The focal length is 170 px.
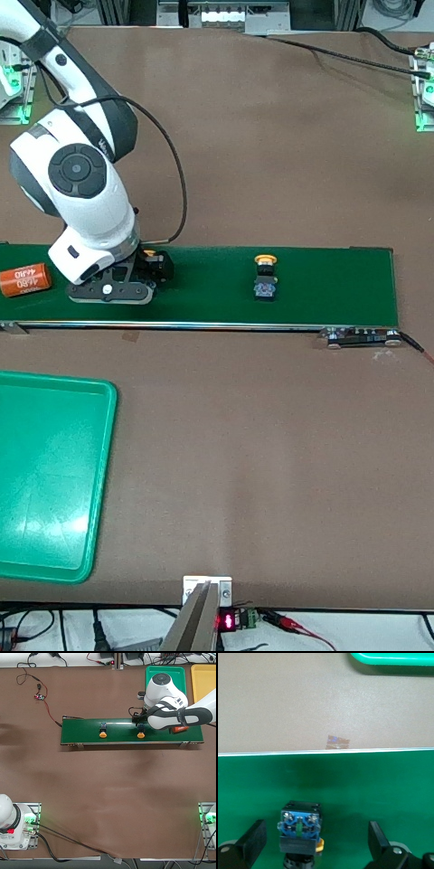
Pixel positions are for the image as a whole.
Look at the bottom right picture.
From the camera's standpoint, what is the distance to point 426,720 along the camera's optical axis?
8.63 inches

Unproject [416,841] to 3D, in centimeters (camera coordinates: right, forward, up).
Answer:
(8.9, 16.7, -7.9)

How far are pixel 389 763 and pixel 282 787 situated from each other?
4.05 inches

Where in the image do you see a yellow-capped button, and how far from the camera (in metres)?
[300,830], 0.145 metres

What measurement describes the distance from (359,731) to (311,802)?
11.4cm

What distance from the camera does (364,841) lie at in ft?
0.559

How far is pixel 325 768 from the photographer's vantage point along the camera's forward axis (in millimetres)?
164

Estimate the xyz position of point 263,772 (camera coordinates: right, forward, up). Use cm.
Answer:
(-6.0, 16.8, -1.1)

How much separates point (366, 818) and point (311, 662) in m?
0.196

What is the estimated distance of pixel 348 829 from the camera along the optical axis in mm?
170

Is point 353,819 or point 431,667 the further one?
point 431,667

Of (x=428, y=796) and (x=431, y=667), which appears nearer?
(x=428, y=796)

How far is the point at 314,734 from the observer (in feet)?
0.761

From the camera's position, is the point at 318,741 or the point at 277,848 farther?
the point at 318,741

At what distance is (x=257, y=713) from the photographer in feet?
0.766

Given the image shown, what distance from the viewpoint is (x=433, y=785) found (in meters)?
0.159

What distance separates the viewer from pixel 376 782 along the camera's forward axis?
0.162 meters

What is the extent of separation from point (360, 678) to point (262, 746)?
0.515ft
